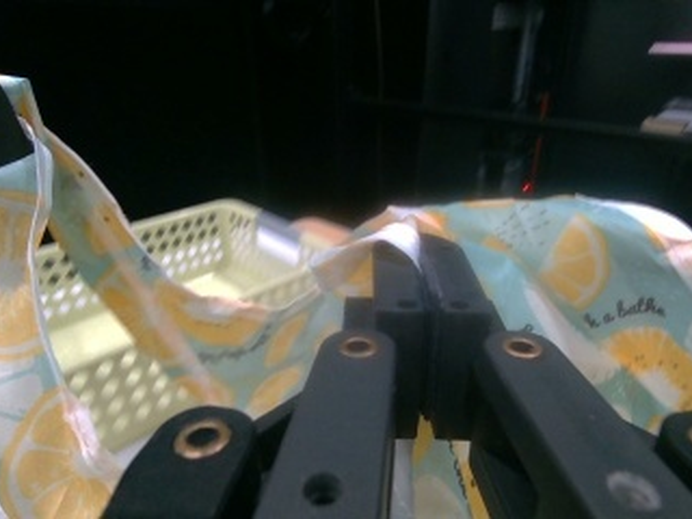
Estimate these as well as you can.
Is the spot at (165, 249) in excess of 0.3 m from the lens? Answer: Yes
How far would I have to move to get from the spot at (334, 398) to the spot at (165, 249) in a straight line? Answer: Approximately 0.50 m
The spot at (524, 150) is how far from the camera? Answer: Approximately 1.89 m
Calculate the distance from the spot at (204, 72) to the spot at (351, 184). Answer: Approximately 0.57 m
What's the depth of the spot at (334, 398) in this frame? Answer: Approximately 0.06 m
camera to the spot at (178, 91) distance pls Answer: Approximately 1.19 m
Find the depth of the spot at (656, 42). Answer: Approximately 1.27 m
